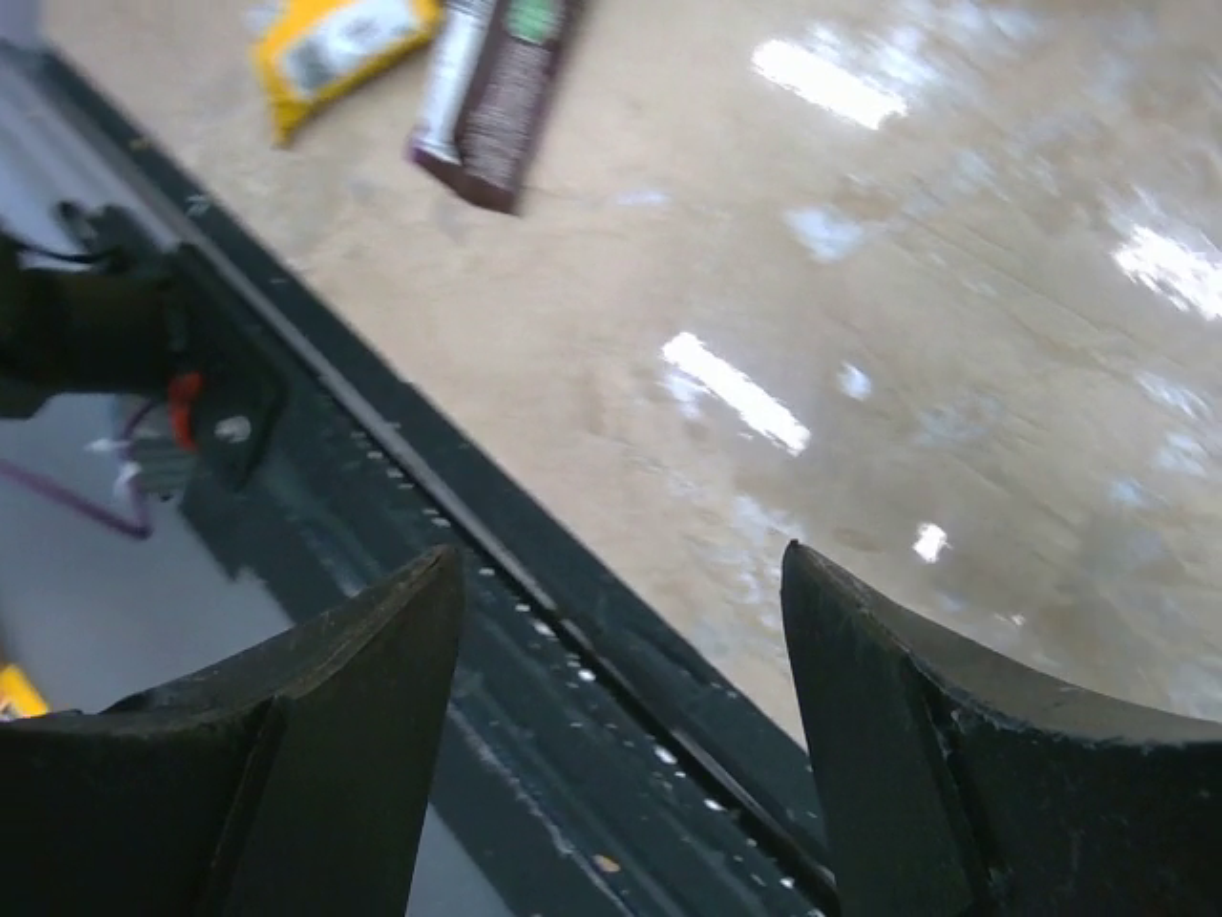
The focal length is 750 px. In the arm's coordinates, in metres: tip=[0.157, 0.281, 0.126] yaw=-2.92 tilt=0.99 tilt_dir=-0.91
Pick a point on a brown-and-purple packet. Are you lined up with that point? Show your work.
Brown-and-purple packet: at (499, 56)
Spot straight below the gripper: (808, 520)
Offset right in the image ≈ -0.109 m
Offset up in the image ≈ 0.167 m
Image right, in the arm's axes = (cos(yaw), sin(yaw)) = (cos(-2.92), sin(-2.92)) = (-0.976, -0.220)
Image up, in the arm's axes = (-sin(yaw), cos(yaw)) = (0.220, -0.976)
Move = offset right × image right + offset up × image up = -0.109 × (-0.976, -0.220) + 0.167 × (0.220, -0.976) = (0.143, -0.139) m
Goal = tip + move = (0.157, 0.281) + (0.143, -0.139) = (0.300, 0.142) m
Length of the move = √(0.143² + (-0.139)²) = 0.199 m
Lined up (within 0.02 m)? 0.199 ≥ 0.02, so no
